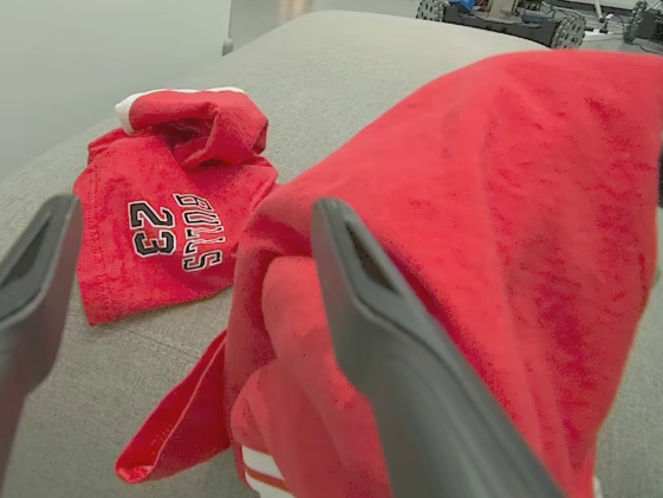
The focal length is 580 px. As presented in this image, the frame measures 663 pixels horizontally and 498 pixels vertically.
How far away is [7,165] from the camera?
0.791 metres

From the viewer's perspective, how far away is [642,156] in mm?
159

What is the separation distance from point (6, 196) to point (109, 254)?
16.9 cm

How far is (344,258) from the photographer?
0.107 m

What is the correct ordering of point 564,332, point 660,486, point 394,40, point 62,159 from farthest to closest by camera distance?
1. point 394,40
2. point 62,159
3. point 660,486
4. point 564,332

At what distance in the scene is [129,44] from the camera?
100.8 cm

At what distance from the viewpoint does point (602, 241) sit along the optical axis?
155 mm

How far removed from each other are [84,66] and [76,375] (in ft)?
2.330

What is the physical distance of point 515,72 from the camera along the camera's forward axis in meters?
0.168

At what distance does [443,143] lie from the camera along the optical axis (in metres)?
0.153

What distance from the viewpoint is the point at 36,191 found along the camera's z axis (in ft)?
1.471

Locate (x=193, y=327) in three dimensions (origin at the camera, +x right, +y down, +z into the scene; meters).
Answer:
(-0.086, 0.050, 0.358)

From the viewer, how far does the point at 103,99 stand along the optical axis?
979 mm

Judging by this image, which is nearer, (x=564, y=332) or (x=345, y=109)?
(x=564, y=332)

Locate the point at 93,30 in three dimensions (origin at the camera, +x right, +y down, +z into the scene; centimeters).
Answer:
(-38.9, -37.0, 89.1)

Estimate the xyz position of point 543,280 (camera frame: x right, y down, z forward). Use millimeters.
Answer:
(48, 7, 151)

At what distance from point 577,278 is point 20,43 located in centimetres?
82.8

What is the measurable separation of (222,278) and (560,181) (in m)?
0.243

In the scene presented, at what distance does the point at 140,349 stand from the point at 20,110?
615mm

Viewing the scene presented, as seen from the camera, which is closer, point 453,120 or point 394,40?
point 453,120

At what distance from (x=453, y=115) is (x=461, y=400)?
94mm

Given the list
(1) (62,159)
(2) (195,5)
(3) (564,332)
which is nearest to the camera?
(3) (564,332)

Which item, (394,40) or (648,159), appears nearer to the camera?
(648,159)
